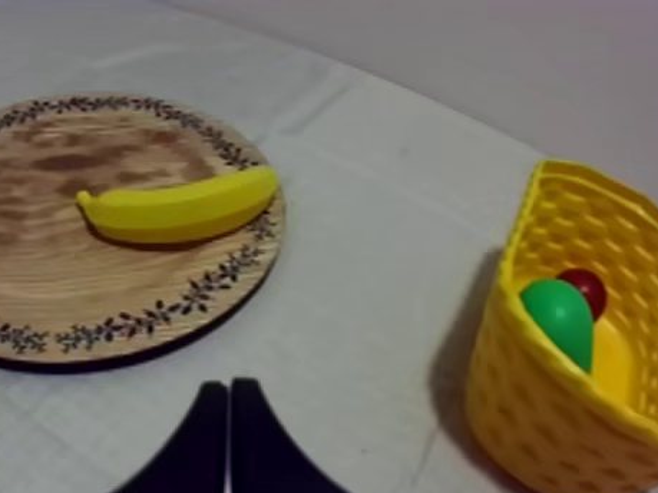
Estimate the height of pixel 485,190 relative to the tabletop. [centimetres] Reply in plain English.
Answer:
It's 0.0 cm up.
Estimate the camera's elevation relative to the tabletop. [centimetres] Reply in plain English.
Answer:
The camera is at 26.5 cm.
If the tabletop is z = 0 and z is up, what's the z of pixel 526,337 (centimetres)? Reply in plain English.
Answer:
Its height is 10.0 cm.
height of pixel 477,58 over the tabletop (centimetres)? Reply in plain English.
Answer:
Its height is 6.8 cm.
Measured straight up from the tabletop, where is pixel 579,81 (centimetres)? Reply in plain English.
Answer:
It's 9.7 cm up.
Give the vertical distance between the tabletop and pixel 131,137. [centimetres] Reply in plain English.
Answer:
Its height is 0.0 cm.
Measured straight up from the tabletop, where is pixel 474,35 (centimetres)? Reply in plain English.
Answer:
Its height is 9.0 cm.
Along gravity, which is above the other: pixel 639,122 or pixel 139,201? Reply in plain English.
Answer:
Pixel 639,122 is higher.
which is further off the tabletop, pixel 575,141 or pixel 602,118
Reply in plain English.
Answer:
Pixel 602,118 is higher.
